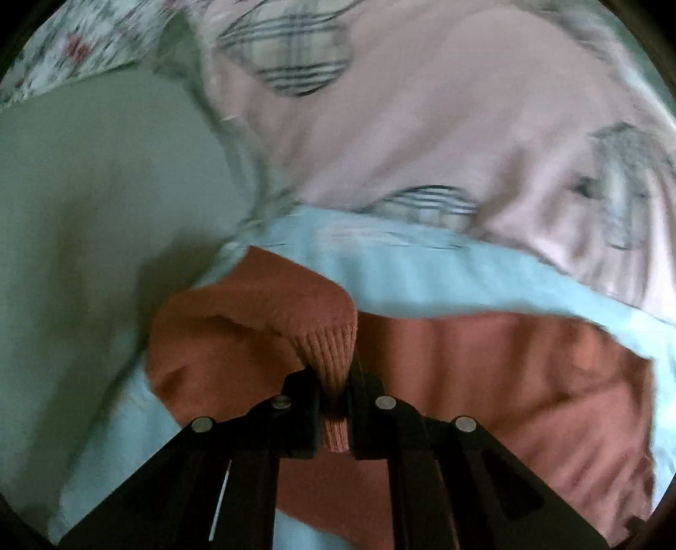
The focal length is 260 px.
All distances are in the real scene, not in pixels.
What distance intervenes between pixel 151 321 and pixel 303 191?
0.228m

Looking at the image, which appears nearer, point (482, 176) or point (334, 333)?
point (334, 333)

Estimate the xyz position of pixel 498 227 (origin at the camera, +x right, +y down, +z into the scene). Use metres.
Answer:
(0.200, -0.068, 0.264)

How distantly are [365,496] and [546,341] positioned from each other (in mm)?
226

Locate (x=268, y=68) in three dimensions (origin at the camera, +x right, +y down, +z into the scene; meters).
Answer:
(-0.073, -0.245, 0.215)

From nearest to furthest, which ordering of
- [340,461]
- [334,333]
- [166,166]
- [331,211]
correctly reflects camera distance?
[334,333] < [340,461] < [166,166] < [331,211]

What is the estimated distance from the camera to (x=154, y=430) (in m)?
0.142

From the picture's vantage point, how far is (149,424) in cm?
14.4

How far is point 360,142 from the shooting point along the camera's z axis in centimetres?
24.9

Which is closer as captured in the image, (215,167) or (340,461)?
(340,461)

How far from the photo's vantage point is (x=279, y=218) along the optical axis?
0.297 meters

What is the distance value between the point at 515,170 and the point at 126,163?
1.211 feet

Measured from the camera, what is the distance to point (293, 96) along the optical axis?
0.763 ft

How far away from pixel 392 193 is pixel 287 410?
0.870 ft

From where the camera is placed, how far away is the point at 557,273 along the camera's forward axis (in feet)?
0.842

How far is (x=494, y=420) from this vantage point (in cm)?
16.1

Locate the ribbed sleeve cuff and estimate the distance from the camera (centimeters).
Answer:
(330, 351), 9.0 centimeters

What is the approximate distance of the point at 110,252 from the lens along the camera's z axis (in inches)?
5.52
